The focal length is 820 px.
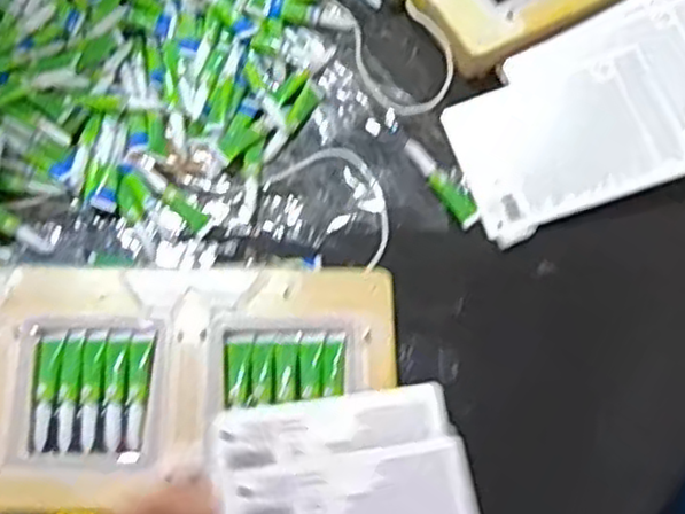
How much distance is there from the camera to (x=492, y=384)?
0.63 m

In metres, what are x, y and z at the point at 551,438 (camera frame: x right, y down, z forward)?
(0.146, 0.126, 0.612)

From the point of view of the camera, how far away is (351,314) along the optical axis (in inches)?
23.42

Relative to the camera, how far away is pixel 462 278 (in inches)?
25.77

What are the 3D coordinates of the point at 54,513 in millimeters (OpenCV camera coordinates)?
(-193, 169, 553)

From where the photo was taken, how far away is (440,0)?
0.69 m

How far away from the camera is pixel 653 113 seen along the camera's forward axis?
671mm

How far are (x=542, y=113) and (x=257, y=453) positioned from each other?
1.315 feet

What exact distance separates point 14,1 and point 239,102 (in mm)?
219

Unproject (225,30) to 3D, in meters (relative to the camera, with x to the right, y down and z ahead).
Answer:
(-0.102, -0.198, 0.690)

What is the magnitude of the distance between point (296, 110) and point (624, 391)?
1.091 ft

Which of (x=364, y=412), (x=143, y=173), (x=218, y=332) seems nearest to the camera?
(x=364, y=412)

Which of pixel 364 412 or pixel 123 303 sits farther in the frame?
pixel 123 303

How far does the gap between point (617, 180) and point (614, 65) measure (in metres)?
0.10

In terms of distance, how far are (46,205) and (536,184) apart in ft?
1.30

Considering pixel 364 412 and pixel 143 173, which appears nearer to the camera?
pixel 364 412

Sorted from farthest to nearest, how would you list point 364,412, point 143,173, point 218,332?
point 143,173
point 218,332
point 364,412

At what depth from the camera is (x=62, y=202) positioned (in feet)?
2.14

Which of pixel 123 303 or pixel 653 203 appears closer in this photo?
pixel 123 303

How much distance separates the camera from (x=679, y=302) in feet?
2.12

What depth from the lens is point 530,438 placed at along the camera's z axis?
2.012 feet

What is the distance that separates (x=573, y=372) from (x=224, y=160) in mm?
313

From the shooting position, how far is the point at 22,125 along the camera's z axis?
2.135 feet
